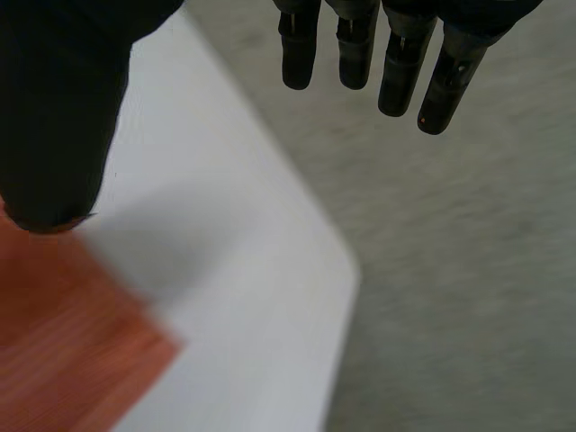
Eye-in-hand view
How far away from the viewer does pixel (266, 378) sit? 35.7 cm
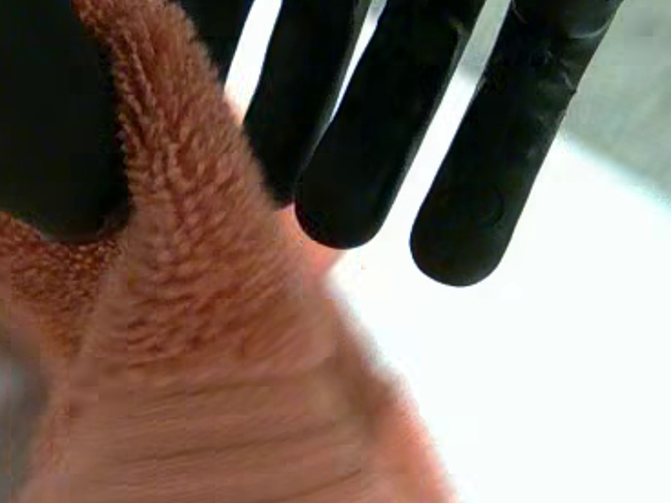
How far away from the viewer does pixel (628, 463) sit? 30.0 cm
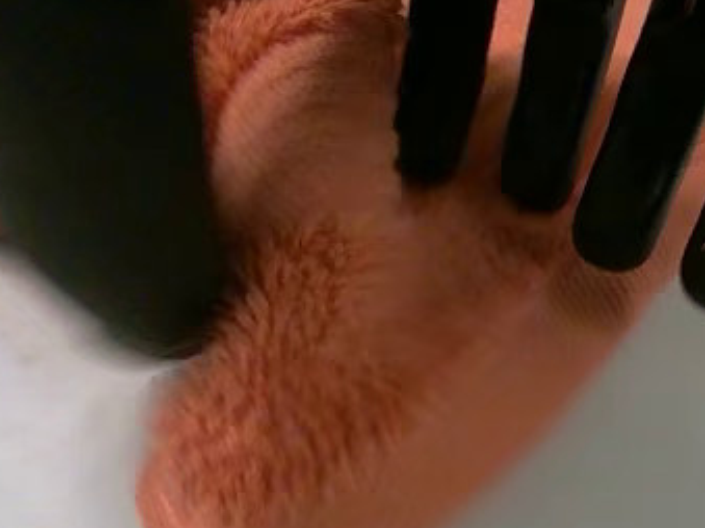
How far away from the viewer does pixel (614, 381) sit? 13.2 cm
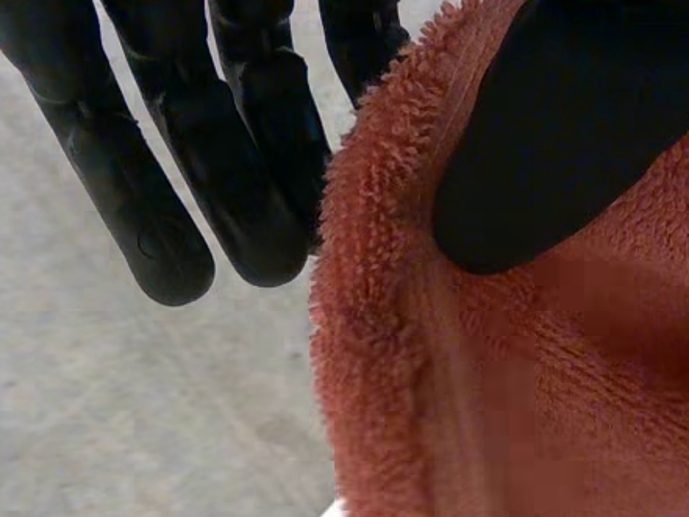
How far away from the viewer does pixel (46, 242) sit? 59.7 cm
